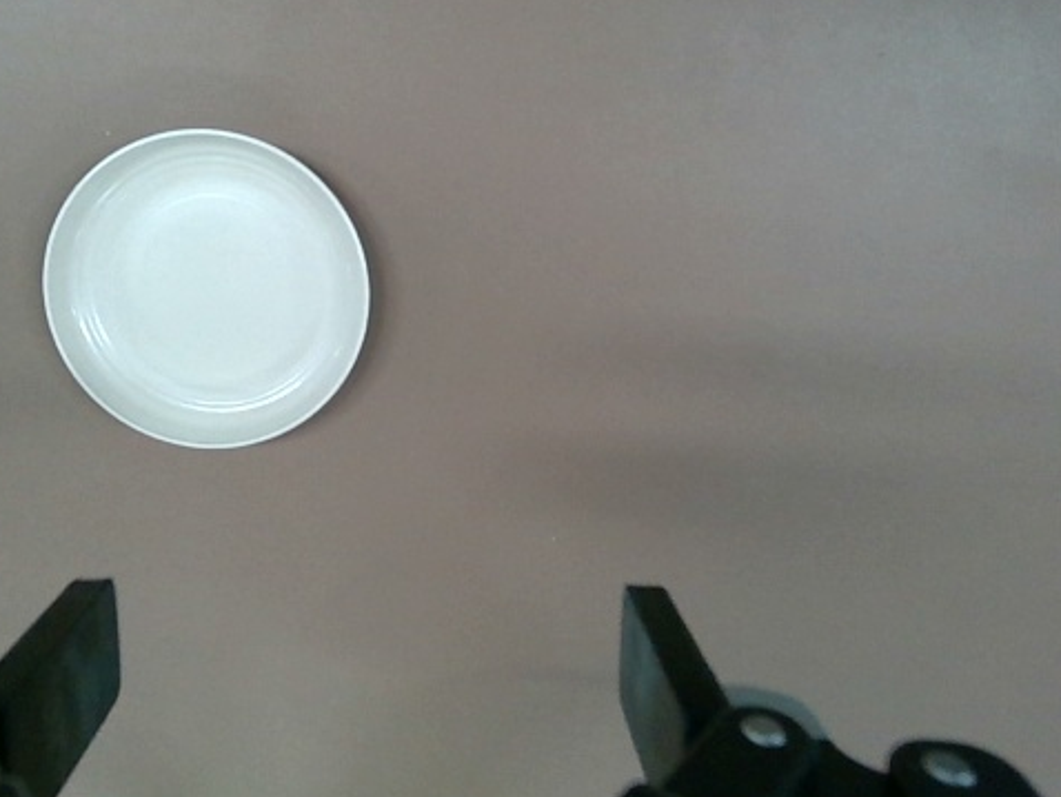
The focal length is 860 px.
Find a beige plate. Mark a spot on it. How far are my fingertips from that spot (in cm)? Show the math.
Where the fingertips would meet: pixel (377, 604), depth ≈ 16.4 cm
Beige plate: pixel (207, 289), depth ≈ 54.3 cm
Forward = object depth − fingertip depth = 54.3 − 16.4 = 37.9 cm
Right of the fingertips ≈ -13.2 cm
Down from the fingertips ≈ -6.1 cm
Distance = √(forward² + right² + down²) = √(37.9² + (-13.2)² + (-6.1)²) = 40.6 cm
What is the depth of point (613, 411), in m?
0.567
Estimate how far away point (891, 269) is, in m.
0.551
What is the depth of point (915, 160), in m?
0.538
